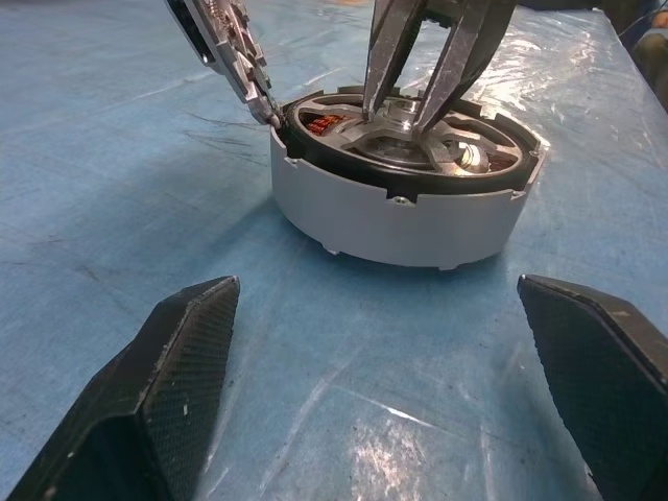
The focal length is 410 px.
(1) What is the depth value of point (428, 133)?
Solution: 13.4 cm
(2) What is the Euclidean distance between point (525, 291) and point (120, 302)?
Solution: 10.8 cm
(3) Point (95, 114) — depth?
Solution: 21.7 cm
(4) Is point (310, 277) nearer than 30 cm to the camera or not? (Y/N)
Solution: Y
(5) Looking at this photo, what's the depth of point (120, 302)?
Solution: 11.6 cm
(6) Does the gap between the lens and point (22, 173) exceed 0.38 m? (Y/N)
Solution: N
